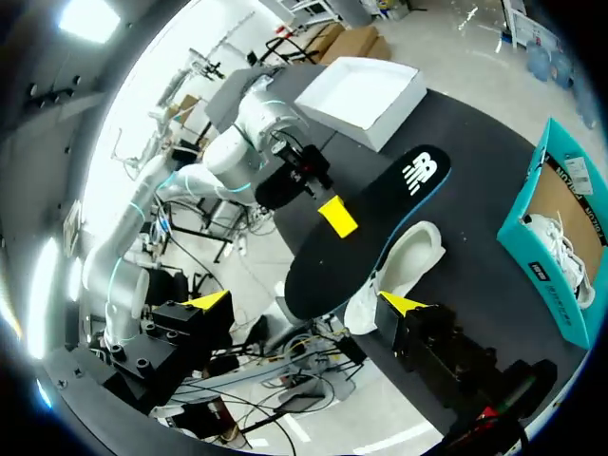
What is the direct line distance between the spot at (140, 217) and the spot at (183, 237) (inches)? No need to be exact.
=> roughly 127in
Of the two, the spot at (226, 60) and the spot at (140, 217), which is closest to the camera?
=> the spot at (140, 217)
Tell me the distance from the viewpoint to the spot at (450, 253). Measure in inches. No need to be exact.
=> roughly 14in
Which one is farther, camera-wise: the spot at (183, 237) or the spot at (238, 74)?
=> the spot at (183, 237)
